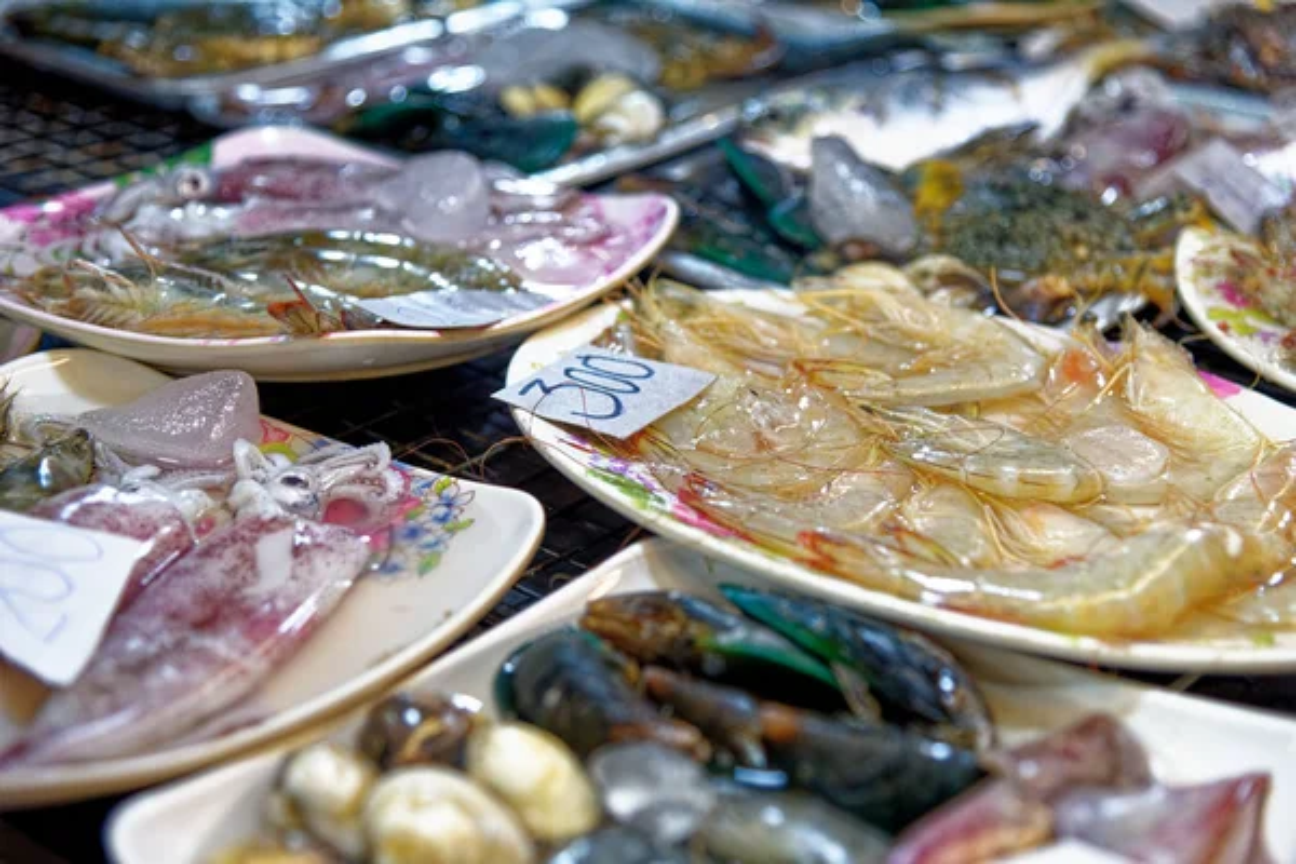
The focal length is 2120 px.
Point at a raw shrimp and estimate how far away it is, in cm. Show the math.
Pixel: (1076, 584)
Endpoints: (821, 567), (1284, 562)
Span in the image = √((1284 - 821)² + (567 - 562)²) = 463 px
Physical span ≈ 13.0 cm
Depth = focal length · physical span / span in the image = 2120 · 13.0 / 463 = 59.5 cm
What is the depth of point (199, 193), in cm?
84.6
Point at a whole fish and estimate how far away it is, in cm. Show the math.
Pixel: (936, 106)
Endpoints: (750, 141), (1148, 55)
Span in the image = √((1148 - 750)² + (141 - 55)²) = 407 px
Physical span ≈ 20.7 cm
Depth = focal length · physical span / span in the image = 2120 · 20.7 / 407 = 107.8 cm
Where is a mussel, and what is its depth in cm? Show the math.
Pixel: (880, 664)
Endpoints: (722, 586), (992, 726)
Span in the image = √((992 - 722)² + (726 - 586)²) = 304 px
Physical span ≈ 8.1 cm
Depth = focal length · physical span / span in the image = 2120 · 8.1 / 304 = 56.5 cm
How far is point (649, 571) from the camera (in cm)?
61.9
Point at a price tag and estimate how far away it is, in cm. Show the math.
Pixel: (605, 392)
Endpoints: (495, 394), (713, 379)
Span in the image = √((713 - 495)² + (394 - 379)²) = 219 px
Physical span ≈ 7.1 cm
Depth = focal length · physical span / span in the image = 2120 · 7.1 / 219 = 68.7 cm
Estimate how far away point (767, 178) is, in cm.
93.0
